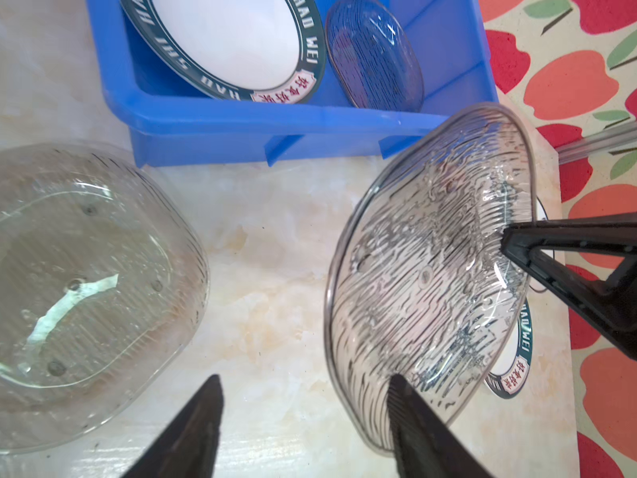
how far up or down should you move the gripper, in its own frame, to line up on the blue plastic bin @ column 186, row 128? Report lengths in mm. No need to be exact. up by 73 millimeters
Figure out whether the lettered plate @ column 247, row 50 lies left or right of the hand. left
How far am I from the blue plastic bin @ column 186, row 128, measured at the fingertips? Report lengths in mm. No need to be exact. approximately 117 millimeters
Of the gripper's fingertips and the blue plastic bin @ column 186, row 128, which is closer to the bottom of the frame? the gripper's fingertips
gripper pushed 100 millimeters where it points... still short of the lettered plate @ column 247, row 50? yes
